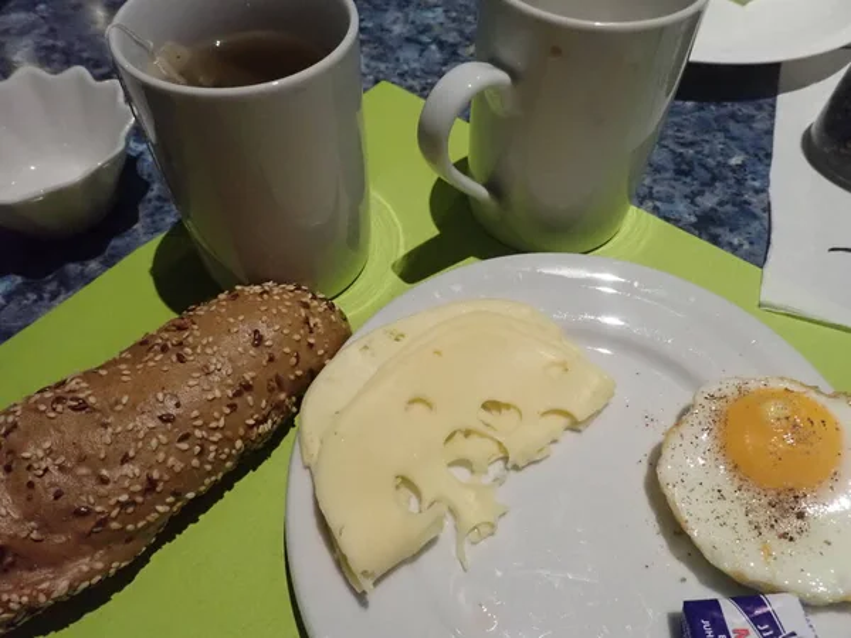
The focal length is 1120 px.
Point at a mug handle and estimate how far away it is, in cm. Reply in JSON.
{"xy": [447, 116], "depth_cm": 39.6}
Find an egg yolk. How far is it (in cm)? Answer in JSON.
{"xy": [782, 440], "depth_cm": 37.8}
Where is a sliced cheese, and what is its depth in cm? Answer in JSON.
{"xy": [440, 407], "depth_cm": 38.5}
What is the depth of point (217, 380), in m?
0.39
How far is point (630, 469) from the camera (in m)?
0.39
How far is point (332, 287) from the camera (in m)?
0.45
